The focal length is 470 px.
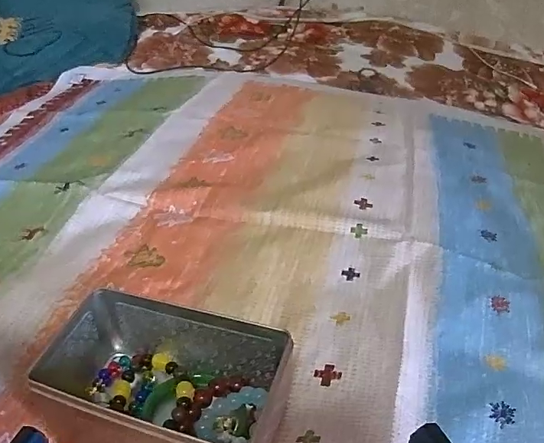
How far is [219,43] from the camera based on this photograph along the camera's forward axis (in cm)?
99.7

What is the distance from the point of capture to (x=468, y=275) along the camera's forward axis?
0.41 meters

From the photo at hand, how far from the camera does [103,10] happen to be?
102.2 centimetres

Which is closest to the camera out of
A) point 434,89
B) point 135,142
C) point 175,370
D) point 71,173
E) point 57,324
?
point 175,370

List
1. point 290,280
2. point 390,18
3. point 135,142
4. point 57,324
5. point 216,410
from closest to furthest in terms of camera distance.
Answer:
point 216,410 < point 57,324 < point 290,280 < point 135,142 < point 390,18

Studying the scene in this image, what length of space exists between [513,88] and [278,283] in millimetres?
724

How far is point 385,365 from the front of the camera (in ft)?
1.08

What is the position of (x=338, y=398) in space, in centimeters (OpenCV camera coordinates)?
(4.8, 12.1, 30.8)

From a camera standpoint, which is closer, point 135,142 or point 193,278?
point 193,278

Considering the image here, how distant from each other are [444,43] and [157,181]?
729 millimetres

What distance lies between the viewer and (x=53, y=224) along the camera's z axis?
0.47 m

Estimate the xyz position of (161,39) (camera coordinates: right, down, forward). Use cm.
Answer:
(-24.2, -42.7, 101.1)

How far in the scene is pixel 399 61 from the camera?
906 mm

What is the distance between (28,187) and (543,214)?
64.3 centimetres

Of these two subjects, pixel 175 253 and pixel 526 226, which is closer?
pixel 175 253

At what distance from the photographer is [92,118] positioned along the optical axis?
0.71 meters

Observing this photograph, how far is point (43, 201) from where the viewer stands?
0.51m

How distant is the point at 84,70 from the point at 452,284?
840 millimetres

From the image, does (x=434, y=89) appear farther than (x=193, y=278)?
Yes

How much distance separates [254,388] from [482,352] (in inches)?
7.64

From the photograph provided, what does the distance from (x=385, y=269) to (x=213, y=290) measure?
0.16 metres

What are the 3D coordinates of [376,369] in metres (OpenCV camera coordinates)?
(0.077, 0.106, 0.326)

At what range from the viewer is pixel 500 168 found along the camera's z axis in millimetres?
609
